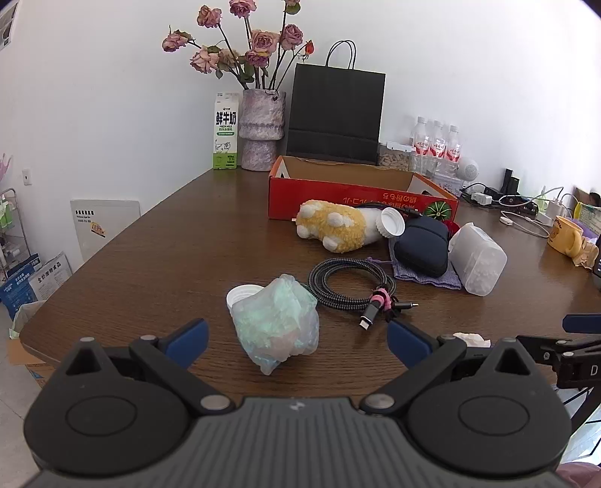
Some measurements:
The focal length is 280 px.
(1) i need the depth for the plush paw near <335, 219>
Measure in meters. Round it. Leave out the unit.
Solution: 0.34
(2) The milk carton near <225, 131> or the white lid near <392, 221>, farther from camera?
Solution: milk carton
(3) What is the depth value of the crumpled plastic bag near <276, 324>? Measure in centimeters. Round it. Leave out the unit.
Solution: 18
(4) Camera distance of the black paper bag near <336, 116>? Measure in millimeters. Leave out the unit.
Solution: 714
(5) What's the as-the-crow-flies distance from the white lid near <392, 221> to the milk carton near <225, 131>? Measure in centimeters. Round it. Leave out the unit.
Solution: 60
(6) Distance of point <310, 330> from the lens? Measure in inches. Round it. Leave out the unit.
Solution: 7
